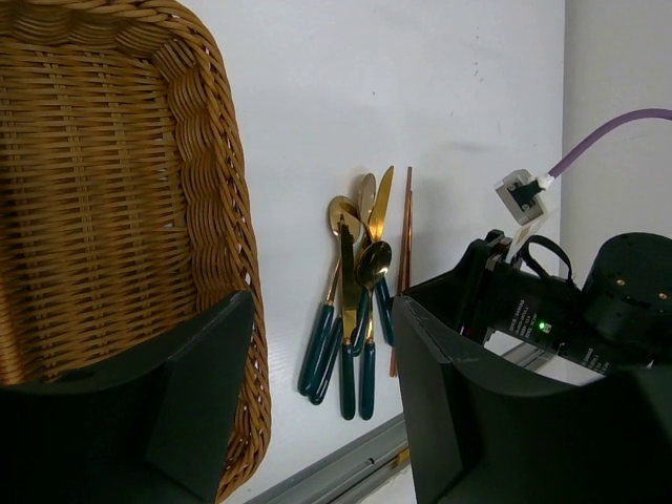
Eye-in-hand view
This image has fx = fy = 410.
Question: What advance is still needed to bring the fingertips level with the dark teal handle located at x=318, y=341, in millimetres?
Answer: 91

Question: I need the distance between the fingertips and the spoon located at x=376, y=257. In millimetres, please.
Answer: 235

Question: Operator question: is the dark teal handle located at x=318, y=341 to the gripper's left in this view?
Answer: yes

